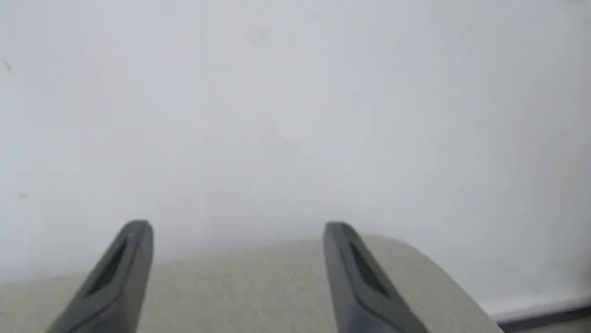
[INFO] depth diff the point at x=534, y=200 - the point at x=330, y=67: 17 cm
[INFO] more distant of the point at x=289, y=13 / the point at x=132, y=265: the point at x=289, y=13
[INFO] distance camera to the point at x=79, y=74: 46 cm
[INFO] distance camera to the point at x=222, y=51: 50 cm
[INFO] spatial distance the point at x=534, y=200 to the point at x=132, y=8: 62 cm
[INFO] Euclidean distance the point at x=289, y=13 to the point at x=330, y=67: 8 cm
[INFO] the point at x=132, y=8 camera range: 46 cm
